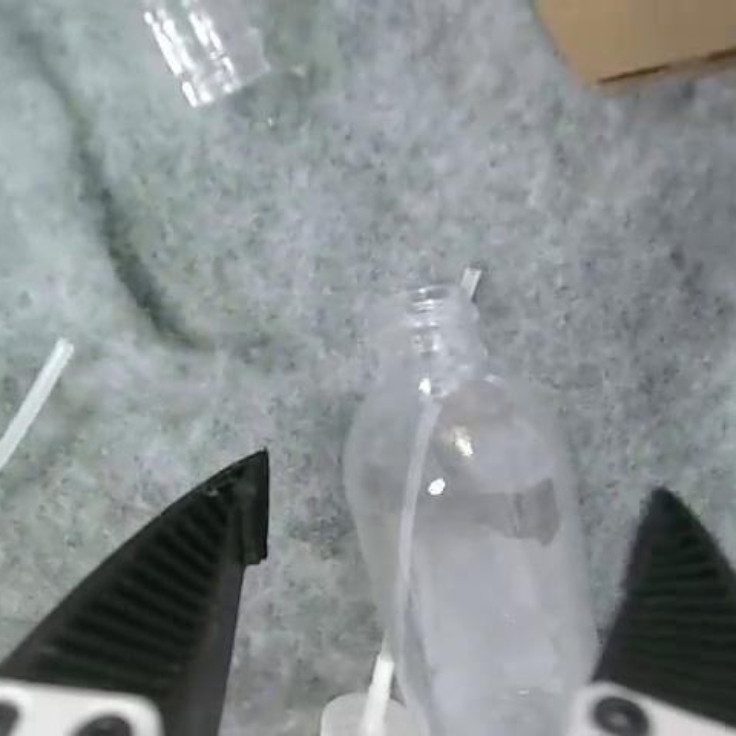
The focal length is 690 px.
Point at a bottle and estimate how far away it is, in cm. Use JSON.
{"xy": [457, 479], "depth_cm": 14.7}
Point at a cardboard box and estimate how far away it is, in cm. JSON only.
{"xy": [617, 42], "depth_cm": 11.1}
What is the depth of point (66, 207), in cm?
12.9
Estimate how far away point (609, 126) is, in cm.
13.7
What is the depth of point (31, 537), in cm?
14.8
